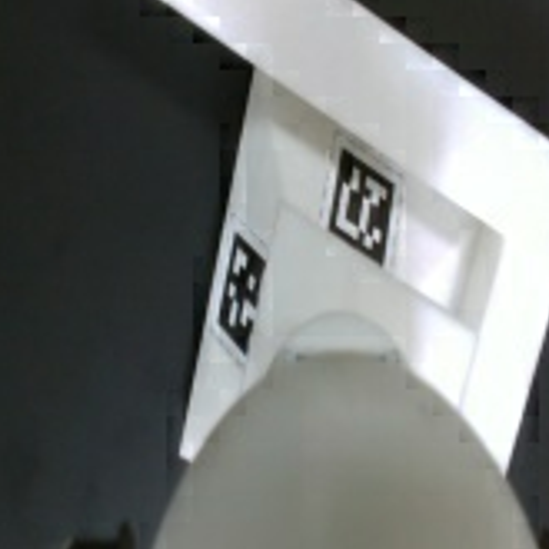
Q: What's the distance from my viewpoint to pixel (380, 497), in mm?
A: I'd estimate 66 mm.
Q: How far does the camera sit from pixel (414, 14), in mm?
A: 184 mm or so.
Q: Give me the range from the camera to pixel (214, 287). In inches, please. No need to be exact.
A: It's roughly 7 in from the lens.
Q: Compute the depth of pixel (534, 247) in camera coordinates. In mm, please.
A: I'd say 162 mm.
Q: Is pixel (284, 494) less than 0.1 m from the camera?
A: Yep.
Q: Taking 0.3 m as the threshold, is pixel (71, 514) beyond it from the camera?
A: Nope.
